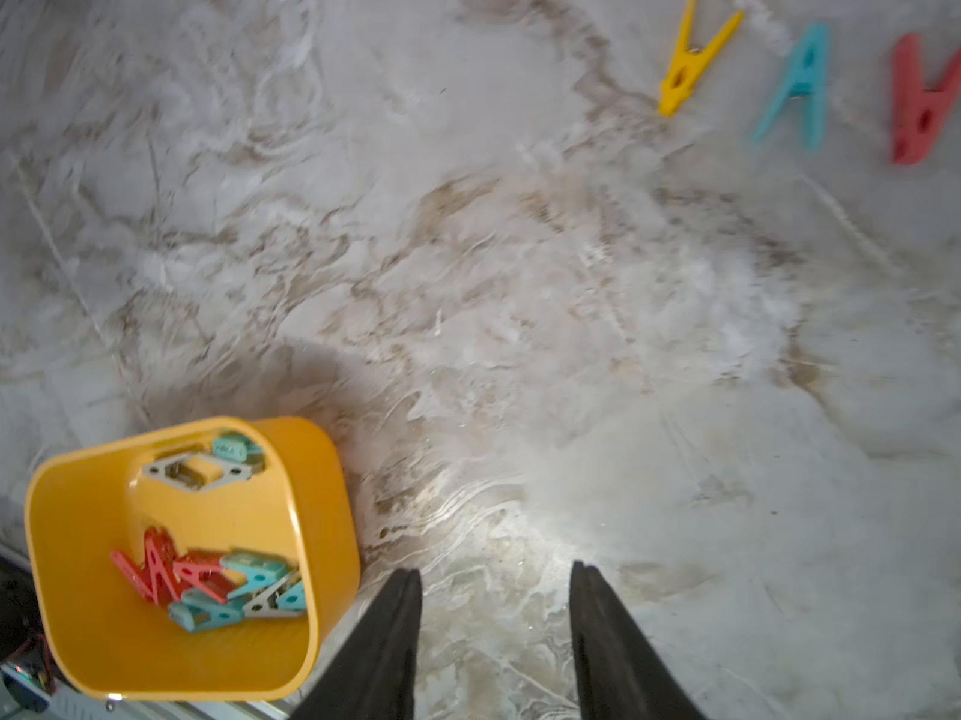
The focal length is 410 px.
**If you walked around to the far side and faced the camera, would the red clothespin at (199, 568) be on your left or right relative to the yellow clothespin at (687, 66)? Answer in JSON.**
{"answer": "right"}

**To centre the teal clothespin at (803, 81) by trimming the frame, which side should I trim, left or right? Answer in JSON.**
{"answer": "left"}

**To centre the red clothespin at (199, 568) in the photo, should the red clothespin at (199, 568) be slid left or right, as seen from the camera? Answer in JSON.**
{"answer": "right"}

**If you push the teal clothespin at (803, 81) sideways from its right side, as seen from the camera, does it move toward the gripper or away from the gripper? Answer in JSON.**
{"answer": "toward the gripper"}

